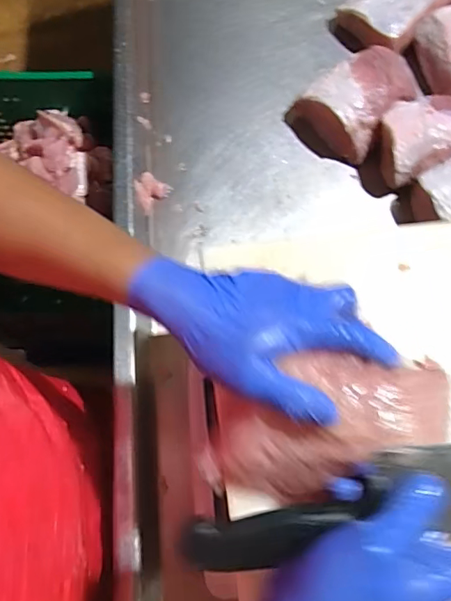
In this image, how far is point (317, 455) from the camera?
33.3 cm

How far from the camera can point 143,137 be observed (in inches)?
26.16

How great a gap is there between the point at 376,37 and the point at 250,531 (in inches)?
27.31

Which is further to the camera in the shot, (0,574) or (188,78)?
(188,78)

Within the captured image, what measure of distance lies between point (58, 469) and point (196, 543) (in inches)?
5.53

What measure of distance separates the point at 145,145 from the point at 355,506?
52.7cm

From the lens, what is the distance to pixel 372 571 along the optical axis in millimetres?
278

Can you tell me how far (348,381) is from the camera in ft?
1.100

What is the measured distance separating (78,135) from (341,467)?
693 millimetres

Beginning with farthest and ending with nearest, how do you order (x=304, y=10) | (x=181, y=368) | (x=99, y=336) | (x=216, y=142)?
(x=99, y=336) > (x=304, y=10) > (x=216, y=142) > (x=181, y=368)

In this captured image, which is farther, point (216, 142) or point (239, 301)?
point (216, 142)

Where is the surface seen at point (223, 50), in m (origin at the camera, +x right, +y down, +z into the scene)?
(-0.002, -0.399, 0.734)

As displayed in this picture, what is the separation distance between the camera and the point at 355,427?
32.3 cm

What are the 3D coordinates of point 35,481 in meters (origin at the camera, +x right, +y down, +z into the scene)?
(-0.127, 0.119, 0.345)

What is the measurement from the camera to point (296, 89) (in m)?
0.719

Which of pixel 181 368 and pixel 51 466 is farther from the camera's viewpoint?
pixel 181 368

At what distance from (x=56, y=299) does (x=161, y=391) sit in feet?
1.264

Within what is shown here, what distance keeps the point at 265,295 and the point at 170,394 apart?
0.279 metres

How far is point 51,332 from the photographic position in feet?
3.389

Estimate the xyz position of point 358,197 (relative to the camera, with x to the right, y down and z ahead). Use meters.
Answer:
(0.183, -0.145, 0.651)

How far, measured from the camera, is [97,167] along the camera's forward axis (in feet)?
2.589

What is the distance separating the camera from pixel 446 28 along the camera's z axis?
67.8cm

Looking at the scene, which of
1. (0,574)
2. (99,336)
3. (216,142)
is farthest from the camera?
(99,336)
